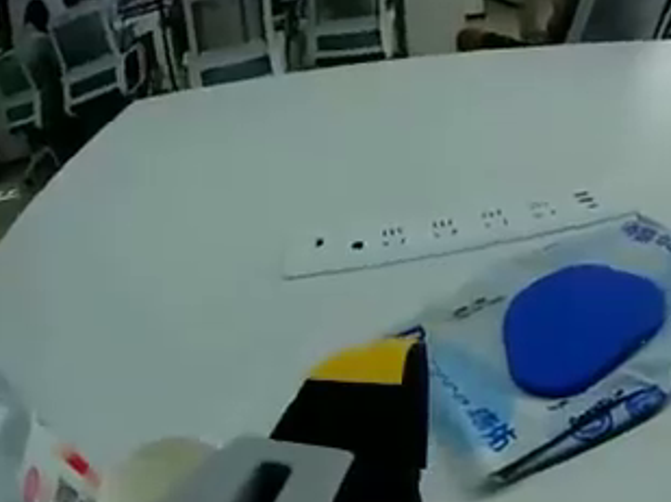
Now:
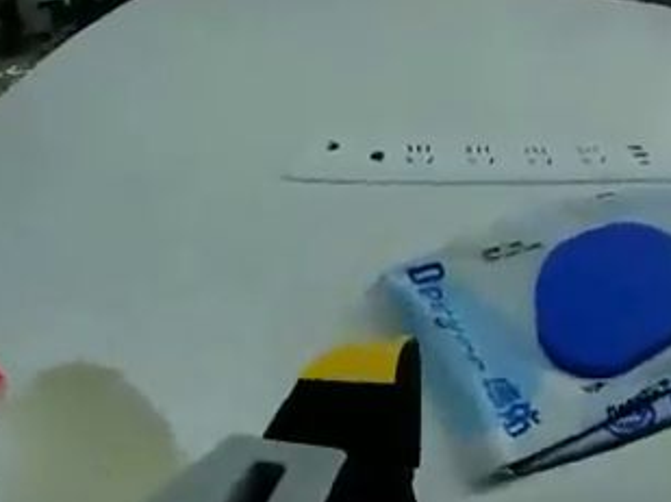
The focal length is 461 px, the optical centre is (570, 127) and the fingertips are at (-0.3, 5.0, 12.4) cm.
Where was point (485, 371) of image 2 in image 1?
[469, 405]
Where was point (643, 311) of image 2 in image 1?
[597, 336]
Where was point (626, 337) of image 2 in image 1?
[583, 360]
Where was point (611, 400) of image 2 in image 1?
[572, 413]
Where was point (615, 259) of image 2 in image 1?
[569, 297]
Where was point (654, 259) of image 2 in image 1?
[603, 291]
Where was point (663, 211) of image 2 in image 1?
[607, 249]
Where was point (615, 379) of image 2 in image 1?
[576, 396]
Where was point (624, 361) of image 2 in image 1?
[583, 381]
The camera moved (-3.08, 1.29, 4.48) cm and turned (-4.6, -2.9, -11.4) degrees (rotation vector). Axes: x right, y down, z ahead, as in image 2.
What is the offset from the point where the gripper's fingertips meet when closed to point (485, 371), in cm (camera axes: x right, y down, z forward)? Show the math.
In image 1: (469, 405)
Lens distortion: too large to triangulate
Depth by eye: about 16.3 cm
Right of the camera: about -3.4 cm
Down from the camera: about 9.7 cm
Offset = (right, down, depth) - fingertips = (-3.4, 9.7, 16.3) - (-0.3, 5.0, 12.4) = (-3.1, 4.7, 3.9) cm
Is that point where the fingertips would close? no
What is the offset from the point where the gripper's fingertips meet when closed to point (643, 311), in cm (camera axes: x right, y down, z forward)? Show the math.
In image 1: (597, 336)
Lens distortion: too large to triangulate
Depth by eye: about 20.8 cm
Right of the camera: about 3.5 cm
Down from the camera: about 8.9 cm
Offset = (right, down, depth) - fingertips = (3.5, 8.9, 20.8) - (-0.3, 5.0, 12.4) = (3.8, 3.9, 8.4) cm
Is that point where the fingertips would close? no
